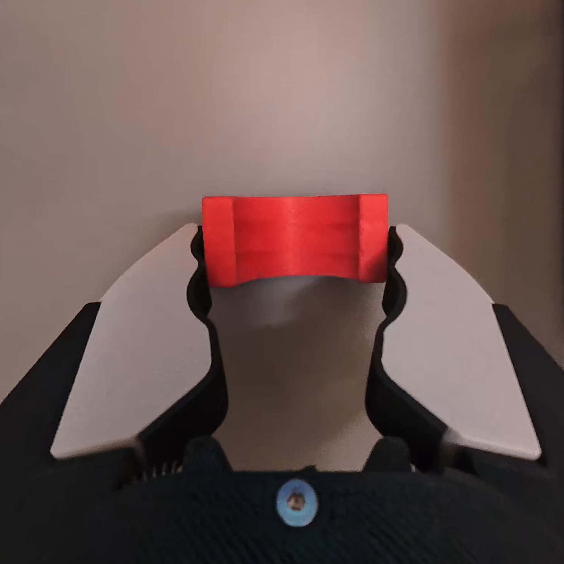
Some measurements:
Q: closer one? the spot at [124, 73] / the spot at [21, 269]
Reply in plain English.
A: Of the spot at [124, 73] and the spot at [21, 269], nearest the camera position is the spot at [124, 73].
Q: How far back from the lens is the spot at [331, 343]? Reply in plain English.
A: The depth of the spot at [331, 343] is 7.3 inches.
Q: What's the distance to the spot at [115, 431] from the camera position? Reply in plain English.
A: The scene depth at the spot at [115, 431] is 2.6 inches.
Q: I want to know how far the spot at [52, 307] is from the camera. Reply in plain English.
A: From where the picture was taken, the spot at [52, 307] is about 6.8 inches away.
Q: the depth at the spot at [66, 47]? Reply in plain English.
A: Measured from the camera, the spot at [66, 47] is 5.6 inches away.
Q: How far does the spot at [113, 431] lie from the point of view of this shot? Reply in plain English.
A: The picture puts the spot at [113, 431] at a depth of 2.6 inches.
Q: How far from the spot at [331, 343] is the spot at [115, 431]? Reply in plain English.
A: The spot at [115, 431] and the spot at [331, 343] sit about 5.1 inches from each other.
Q: What distance separates the spot at [113, 431] from the spot at [21, 269]? Reply in plain English.
A: The spot at [113, 431] and the spot at [21, 269] are 5.4 inches apart.
